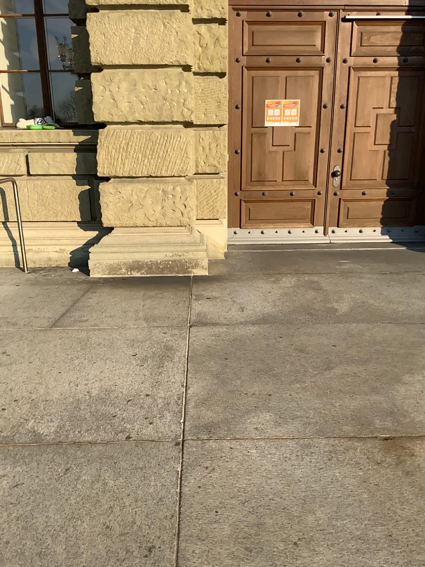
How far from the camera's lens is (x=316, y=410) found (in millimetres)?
2410

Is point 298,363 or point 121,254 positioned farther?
point 121,254

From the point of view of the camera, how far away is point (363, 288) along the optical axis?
424cm

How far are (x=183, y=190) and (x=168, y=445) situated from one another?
3.09 meters

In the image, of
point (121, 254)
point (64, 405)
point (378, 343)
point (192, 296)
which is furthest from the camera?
point (121, 254)

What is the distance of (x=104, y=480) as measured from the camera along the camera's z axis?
191cm

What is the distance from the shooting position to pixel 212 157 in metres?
4.79

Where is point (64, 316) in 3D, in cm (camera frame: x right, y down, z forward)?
(-115, 31, 367)

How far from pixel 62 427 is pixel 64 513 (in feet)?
1.90

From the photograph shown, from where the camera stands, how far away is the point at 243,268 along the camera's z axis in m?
4.89

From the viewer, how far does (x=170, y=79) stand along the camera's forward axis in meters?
4.45

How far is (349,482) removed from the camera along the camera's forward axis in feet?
6.19

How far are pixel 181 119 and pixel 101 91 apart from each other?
0.80m

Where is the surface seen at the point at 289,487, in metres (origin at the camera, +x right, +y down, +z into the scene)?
(0.31, 0.84, 1.87)

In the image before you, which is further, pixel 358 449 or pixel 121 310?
pixel 121 310

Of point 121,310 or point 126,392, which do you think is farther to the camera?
point 121,310

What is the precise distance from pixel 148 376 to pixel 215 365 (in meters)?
0.42

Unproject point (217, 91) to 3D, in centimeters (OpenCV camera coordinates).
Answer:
(5, -191, 482)

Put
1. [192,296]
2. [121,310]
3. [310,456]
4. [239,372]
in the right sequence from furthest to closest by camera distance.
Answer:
[192,296] > [121,310] > [239,372] > [310,456]

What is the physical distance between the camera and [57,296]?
13.6ft

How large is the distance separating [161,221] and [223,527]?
3.52 m

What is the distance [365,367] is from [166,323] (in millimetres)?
1468

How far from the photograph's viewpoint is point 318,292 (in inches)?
164
